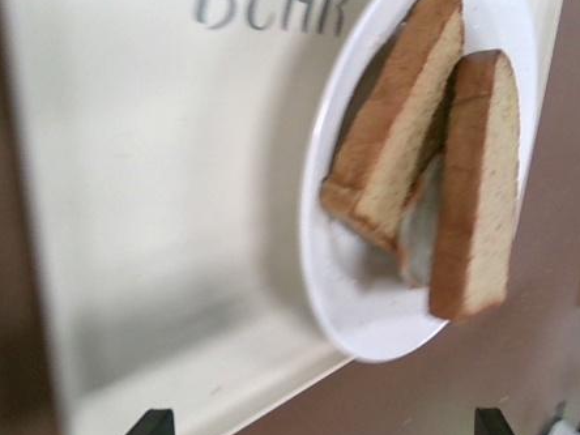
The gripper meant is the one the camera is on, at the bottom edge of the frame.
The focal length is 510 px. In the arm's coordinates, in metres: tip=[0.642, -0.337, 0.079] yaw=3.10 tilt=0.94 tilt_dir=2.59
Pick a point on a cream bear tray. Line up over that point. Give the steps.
Cream bear tray: pixel (132, 235)
Going straight down, the gripper lands at: (182, 319)
Gap right in the picture ≈ -0.011 m
Gap up in the picture ≈ 0.045 m
Picture right, in the arm's axes = (cos(yaw), sin(yaw)) = (cos(3.10), sin(3.10)) = (-0.999, 0.042)
Picture up, in the arm's axes = (-sin(yaw), cos(yaw)) = (-0.042, -0.999)
Move = gap right · picture right + gap up · picture up = -0.011 · (-0.999, 0.042) + 0.045 · (-0.042, -0.999) = (0.009, -0.045) m
Goal = tip + move = (0.642, -0.337) + (0.009, -0.045) = (0.651, -0.382) m
Length of the move = √(0.009² + (-0.045)²) = 0.046 m
Lined up to begin with (within 0.02 m)? 0.046 ≥ 0.02, so no
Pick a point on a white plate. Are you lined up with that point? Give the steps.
White plate: pixel (354, 301)
Going straight down, the gripper lands at: (182, 319)
Gap right in the picture ≈ 0.093 m
Gap up in the picture ≈ -0.036 m, after correcting for the viewing angle (in raw pixels, the point is above the landing spot)
Picture right, in the arm's axes = (cos(yaw), sin(yaw)) = (cos(3.10), sin(3.10)) = (-0.999, 0.042)
Picture up, in the arm's axes = (-sin(yaw), cos(yaw)) = (-0.042, -0.999)
Move = gap right · picture right + gap up · picture up = 0.093 · (-0.999, 0.042) + (-0.036) · (-0.042, -0.999) = (-0.091, 0.040) m
Goal = tip + move = (0.642, -0.337) + (-0.091, 0.040) = (0.551, -0.297) m
Length of the move = √((-0.091)² + 0.040²) = 0.099 m
Lined up (within 0.02 m)? 0.099 ≥ 0.02, so no
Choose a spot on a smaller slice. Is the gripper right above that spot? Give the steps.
Smaller slice: pixel (393, 118)
Going straight down, the gripper lands at: (182, 319)
Gap right in the picture ≈ 0.095 m
Gap up in the picture ≈ 0.070 m
Picture right, in the arm's axes = (cos(yaw), sin(yaw)) = (cos(3.10), sin(3.10)) = (-0.999, 0.042)
Picture up, in the arm's axes = (-sin(yaw), cos(yaw)) = (-0.042, -0.999)
Move = gap right · picture right + gap up · picture up = 0.095 · (-0.999, 0.042) + 0.070 · (-0.042, -0.999) = (-0.098, -0.066) m
Goal = tip + move = (0.642, -0.337) + (-0.098, -0.066) = (0.544, -0.403) m
Length of the move = √((-0.098)² + (-0.066)²) = 0.118 m
Lined up (within 0.02 m)? 0.118 ≥ 0.02, so no
